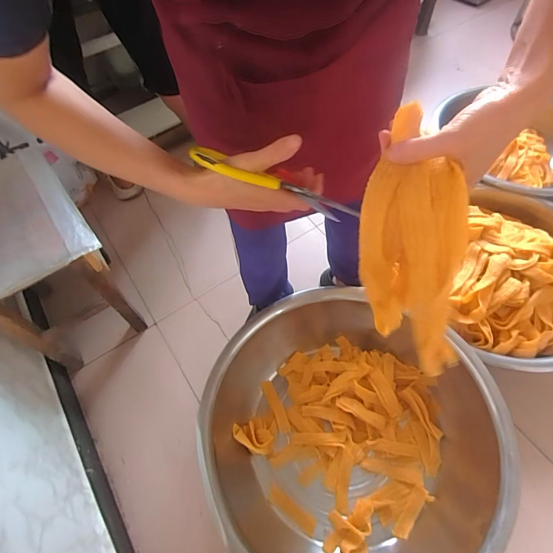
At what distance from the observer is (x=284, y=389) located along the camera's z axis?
3.068 feet

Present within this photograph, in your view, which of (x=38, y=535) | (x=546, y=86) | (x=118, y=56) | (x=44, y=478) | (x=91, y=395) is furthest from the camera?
(x=118, y=56)

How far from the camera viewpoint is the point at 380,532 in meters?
0.771

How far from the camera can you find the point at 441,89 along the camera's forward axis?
1.645m

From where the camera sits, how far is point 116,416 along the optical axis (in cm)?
95.7

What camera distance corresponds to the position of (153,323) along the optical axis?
1.054m

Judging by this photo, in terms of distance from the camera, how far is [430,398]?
87.6cm

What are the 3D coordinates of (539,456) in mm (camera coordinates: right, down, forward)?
(620, 424, 846)

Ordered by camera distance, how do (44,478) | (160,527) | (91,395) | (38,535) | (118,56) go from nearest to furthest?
1. (38,535)
2. (44,478)
3. (160,527)
4. (91,395)
5. (118,56)

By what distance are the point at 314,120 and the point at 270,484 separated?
0.777 metres

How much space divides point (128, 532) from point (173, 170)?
0.851 m

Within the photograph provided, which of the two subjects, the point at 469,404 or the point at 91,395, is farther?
the point at 91,395

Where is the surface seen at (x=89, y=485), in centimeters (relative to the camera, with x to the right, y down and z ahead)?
(-40.6, 45.4, 78.0)

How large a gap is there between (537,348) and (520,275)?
17.3 cm

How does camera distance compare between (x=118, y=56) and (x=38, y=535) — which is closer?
(x=38, y=535)

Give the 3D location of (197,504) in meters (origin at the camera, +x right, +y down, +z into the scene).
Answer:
(-0.184, 0.529, 0.832)

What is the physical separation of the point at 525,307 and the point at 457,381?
24.3 centimetres

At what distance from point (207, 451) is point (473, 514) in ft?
1.855

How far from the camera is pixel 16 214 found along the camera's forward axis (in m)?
0.769

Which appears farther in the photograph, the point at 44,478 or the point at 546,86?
the point at 44,478

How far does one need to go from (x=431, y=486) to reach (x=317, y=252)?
695 millimetres

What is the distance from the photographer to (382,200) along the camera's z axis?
1.060 feet

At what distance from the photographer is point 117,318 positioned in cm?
107.8
